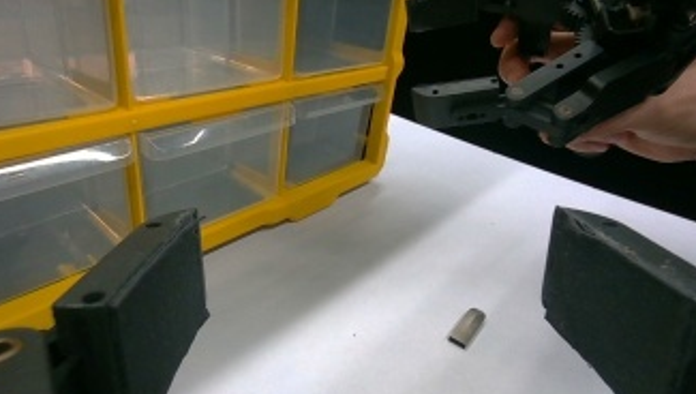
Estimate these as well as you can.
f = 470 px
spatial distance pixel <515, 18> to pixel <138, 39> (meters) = 0.206
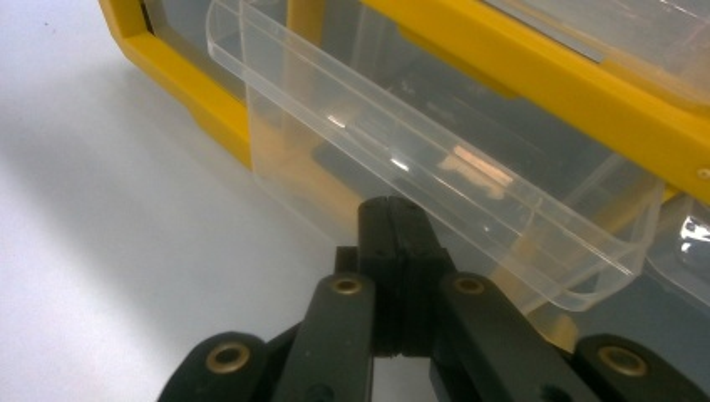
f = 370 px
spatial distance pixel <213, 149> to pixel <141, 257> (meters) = 0.069
